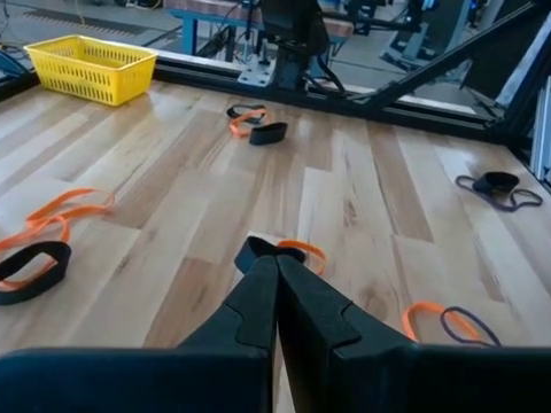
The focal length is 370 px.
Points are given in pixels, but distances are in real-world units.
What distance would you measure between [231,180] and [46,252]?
0.195 metres

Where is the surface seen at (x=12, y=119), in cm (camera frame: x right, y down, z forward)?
(-32.0, -10.6, 42.4)

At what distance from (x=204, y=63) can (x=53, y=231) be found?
1.575 ft

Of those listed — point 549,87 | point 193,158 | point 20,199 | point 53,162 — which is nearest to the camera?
point 20,199

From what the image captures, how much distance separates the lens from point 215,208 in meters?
0.354

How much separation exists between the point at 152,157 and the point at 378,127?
14.15 inches

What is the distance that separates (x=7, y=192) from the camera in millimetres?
317

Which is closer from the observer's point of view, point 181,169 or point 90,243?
point 90,243

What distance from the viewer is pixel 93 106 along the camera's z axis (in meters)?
0.492

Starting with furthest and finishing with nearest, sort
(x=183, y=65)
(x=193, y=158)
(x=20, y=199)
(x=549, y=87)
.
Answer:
(x=183, y=65) > (x=549, y=87) > (x=193, y=158) > (x=20, y=199)

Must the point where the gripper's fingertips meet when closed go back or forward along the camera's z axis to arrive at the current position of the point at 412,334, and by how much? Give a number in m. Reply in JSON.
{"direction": "forward", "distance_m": 0.154}

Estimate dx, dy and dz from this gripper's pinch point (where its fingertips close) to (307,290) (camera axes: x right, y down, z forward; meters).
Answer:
(0.006, -0.002, -0.029)

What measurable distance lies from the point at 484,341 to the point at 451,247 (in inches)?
4.28

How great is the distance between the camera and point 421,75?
0.583 meters

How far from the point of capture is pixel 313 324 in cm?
6.8

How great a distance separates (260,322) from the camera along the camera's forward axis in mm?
66

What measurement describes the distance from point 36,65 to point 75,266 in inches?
15.16

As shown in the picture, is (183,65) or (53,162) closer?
(53,162)

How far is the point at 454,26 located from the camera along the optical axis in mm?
2711

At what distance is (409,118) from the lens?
0.613 metres

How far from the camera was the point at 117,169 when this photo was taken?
1.242 feet

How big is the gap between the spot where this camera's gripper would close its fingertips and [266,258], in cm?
0.9

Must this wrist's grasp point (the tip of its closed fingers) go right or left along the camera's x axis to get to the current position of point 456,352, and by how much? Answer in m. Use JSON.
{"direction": "right", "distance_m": 0.016}

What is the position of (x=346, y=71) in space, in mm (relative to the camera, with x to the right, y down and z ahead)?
(564, -1093, 3073)

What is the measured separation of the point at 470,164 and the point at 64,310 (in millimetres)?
526

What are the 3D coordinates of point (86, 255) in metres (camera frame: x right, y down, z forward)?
(-0.146, 0.038, 0.274)

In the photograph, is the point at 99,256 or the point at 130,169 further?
the point at 130,169
